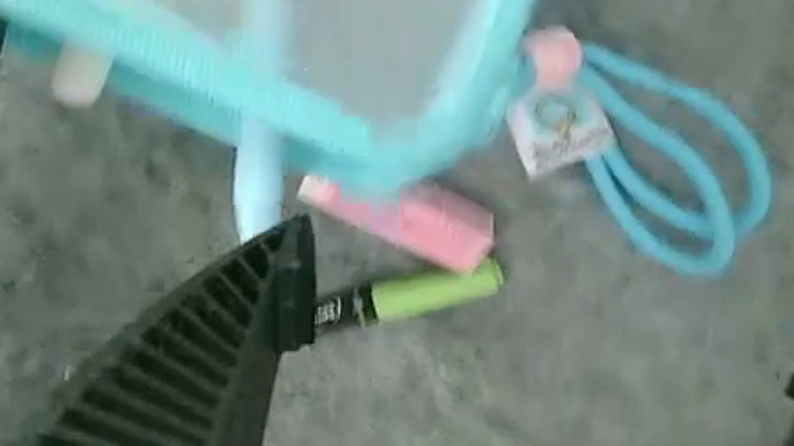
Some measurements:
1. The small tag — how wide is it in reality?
2.8 cm
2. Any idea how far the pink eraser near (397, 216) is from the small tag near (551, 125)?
5.5 cm
